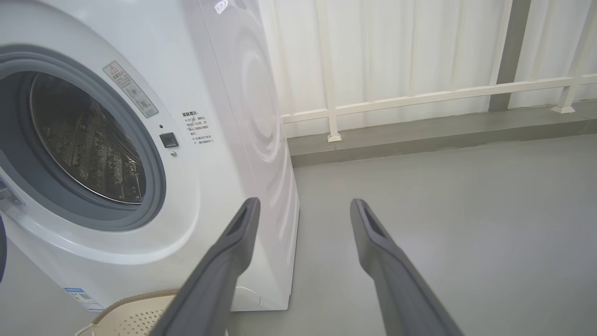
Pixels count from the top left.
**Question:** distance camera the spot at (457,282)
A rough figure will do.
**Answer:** That's 55 cm.

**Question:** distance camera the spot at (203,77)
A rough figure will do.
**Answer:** That's 28 cm.

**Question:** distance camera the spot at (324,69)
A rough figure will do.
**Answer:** That's 108 cm.

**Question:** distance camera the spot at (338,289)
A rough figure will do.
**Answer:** That's 59 cm.

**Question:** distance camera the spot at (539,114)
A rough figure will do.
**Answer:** That's 109 cm.

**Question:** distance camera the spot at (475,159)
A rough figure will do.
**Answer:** That's 98 cm.

